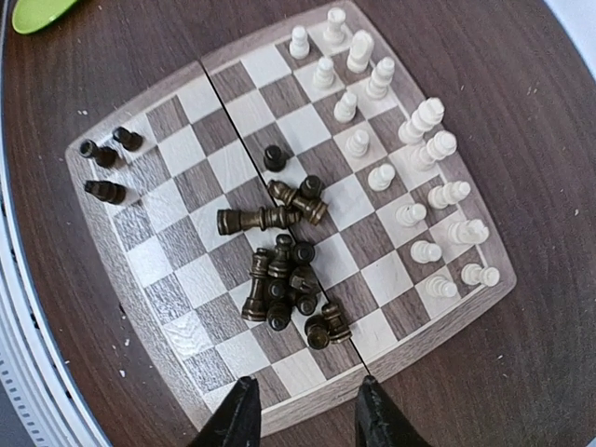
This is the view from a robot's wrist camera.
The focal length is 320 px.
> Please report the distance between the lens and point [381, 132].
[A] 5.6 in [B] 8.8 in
[B] 8.8 in
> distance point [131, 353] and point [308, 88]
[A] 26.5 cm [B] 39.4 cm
[A] 26.5 cm
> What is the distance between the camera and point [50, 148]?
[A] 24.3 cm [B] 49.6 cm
[A] 24.3 cm
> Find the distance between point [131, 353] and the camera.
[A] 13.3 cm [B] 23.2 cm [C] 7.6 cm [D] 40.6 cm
[B] 23.2 cm
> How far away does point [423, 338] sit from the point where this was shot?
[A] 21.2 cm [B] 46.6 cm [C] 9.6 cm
[A] 21.2 cm
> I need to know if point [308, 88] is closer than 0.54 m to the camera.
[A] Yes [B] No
[A] Yes
